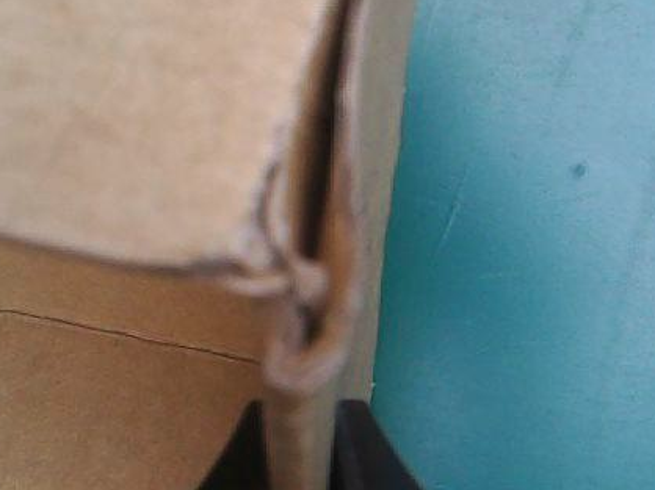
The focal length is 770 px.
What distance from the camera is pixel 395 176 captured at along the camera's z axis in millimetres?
241

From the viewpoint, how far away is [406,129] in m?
0.239

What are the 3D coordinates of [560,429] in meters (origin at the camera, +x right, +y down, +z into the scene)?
(0.071, 0.057, 0.240)

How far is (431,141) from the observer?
239 millimetres

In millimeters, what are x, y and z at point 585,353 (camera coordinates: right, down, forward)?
(77, 33, 236)

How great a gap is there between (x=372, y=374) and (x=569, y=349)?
0.060 m

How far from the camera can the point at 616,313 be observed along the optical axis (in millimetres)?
234

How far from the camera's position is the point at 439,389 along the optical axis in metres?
0.245

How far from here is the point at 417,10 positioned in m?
0.237

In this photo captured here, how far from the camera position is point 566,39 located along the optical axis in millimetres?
230

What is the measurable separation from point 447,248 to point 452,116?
0.132 ft

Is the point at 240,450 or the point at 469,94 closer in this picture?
the point at 240,450

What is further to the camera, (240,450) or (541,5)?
(541,5)

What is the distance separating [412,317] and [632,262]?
0.217ft

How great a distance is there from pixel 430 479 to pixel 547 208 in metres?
0.093

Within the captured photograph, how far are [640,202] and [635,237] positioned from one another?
0.010m

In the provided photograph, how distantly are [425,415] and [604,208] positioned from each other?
8.3 centimetres

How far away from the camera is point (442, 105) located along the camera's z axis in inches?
9.37

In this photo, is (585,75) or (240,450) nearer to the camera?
(240,450)

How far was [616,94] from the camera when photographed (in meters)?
0.229

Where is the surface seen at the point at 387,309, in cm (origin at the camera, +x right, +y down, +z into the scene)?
(1.9, 2.0, 24.6)
